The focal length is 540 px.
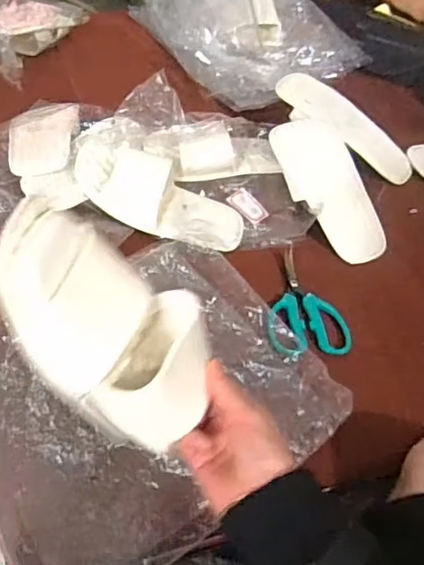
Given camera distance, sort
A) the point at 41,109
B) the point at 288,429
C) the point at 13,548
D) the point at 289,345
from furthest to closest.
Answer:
the point at 41,109 > the point at 289,345 > the point at 288,429 > the point at 13,548

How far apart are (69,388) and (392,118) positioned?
2.673ft

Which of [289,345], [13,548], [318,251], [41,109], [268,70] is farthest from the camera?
[268,70]

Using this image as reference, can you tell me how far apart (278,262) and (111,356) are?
376 millimetres

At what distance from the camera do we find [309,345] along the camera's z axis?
630mm

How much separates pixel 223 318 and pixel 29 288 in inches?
13.31

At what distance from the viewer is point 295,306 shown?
0.669 m

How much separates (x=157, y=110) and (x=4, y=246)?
18.32 inches

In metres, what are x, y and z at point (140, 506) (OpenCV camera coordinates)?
(-0.066, 0.201, 0.483)

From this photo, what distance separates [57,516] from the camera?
466 mm

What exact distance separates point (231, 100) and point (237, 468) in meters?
0.681

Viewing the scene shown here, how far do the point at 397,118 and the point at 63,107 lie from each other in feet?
1.880

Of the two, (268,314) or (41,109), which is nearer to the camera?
(268,314)

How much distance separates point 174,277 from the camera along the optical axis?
65.4 cm

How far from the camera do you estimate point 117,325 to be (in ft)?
1.234

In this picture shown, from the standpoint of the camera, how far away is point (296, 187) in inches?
30.61

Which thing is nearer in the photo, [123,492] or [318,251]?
[123,492]

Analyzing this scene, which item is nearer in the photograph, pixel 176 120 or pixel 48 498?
pixel 48 498

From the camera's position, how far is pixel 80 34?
97.1 cm

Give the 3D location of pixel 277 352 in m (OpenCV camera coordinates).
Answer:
(0.068, 0.077, 0.617)

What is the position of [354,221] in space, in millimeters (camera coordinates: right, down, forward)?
(188, -83, 763)

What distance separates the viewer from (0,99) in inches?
32.98

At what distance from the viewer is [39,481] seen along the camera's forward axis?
1.555ft
